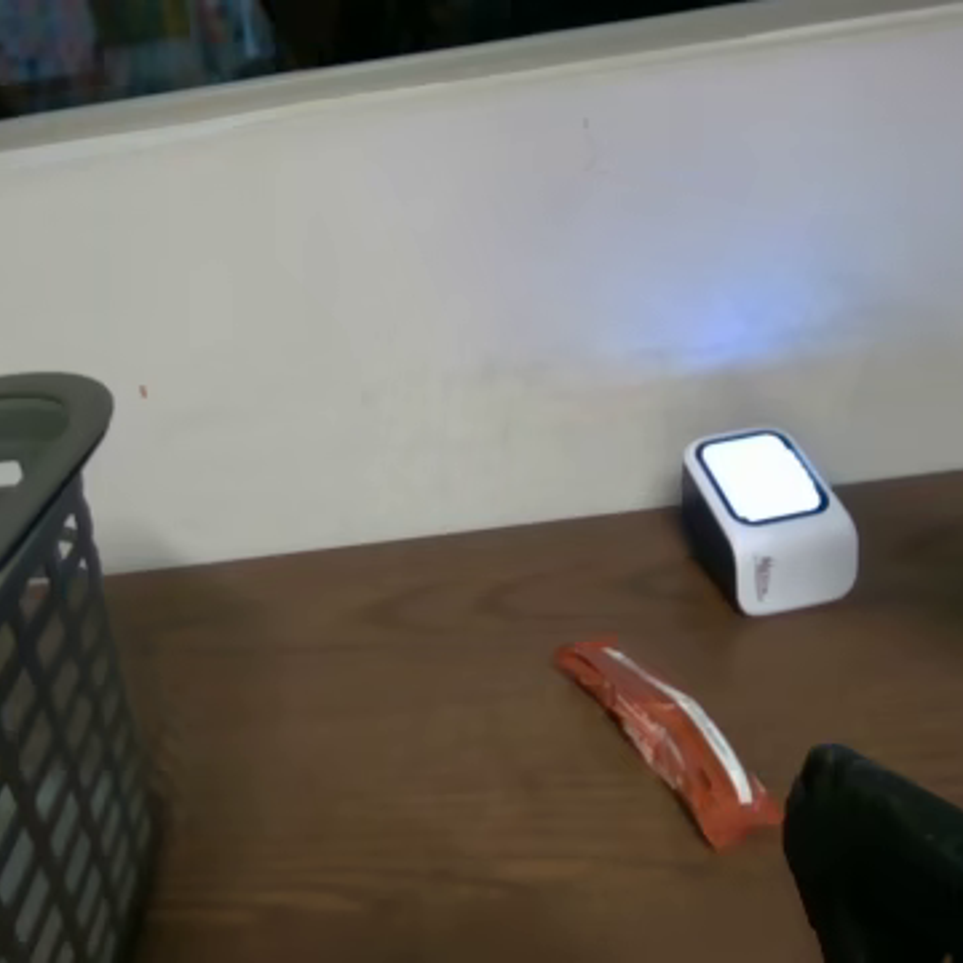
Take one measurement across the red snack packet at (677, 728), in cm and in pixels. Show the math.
Real size ≈ 4.4 cm
Edge pixels: (644, 758), (701, 709)
Size in pixels = √((701 − 644)² + (758 − 709)²) = 75 px
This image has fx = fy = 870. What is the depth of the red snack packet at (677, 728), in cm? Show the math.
Distance = focal length × real size ÷ size in pixels = 870 × 4.4 ÷ 75 = 51.0 cm
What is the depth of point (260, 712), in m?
0.593
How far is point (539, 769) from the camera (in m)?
0.520
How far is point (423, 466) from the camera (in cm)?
71.9
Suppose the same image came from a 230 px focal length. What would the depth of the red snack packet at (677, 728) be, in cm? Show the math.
Distance = focal length × real size ÷ size in pixels = 230 × 4.4 ÷ 75 = 13.5 cm
